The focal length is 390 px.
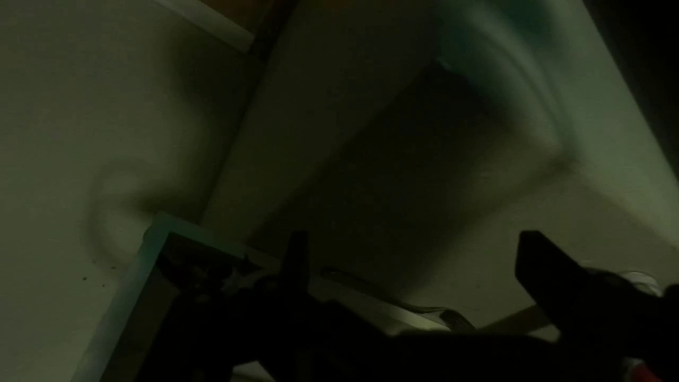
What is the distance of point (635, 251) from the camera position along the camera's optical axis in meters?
0.267

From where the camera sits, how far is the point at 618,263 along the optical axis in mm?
280

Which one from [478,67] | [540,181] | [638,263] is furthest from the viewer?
[638,263]

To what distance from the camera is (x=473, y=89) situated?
0.184 metres

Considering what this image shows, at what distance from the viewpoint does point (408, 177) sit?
23.4cm

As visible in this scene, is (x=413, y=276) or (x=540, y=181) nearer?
(x=540, y=181)

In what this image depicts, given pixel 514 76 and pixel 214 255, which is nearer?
pixel 514 76

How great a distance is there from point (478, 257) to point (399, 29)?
17.5 cm

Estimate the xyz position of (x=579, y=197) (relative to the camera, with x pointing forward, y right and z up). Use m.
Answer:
(0.231, 0.140, -0.003)

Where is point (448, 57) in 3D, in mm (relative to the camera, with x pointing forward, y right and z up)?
(179, 49, 62)

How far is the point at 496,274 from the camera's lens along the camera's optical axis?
0.311 m

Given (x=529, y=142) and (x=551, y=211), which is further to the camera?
(x=551, y=211)

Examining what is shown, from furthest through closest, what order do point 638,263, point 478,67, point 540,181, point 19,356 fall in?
1. point 19,356
2. point 638,263
3. point 540,181
4. point 478,67

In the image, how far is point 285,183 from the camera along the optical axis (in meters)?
0.283

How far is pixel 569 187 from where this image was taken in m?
0.225

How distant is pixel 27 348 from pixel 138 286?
39.6cm

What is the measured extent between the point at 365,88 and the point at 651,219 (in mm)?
201

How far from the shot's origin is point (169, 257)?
29.8cm

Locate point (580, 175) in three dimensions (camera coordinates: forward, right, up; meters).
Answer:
(0.219, 0.134, 0.010)

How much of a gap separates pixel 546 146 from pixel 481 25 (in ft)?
0.235

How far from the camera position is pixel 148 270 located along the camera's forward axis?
0.269m

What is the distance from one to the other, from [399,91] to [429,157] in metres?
0.046

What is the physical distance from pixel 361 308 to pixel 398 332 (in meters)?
0.055
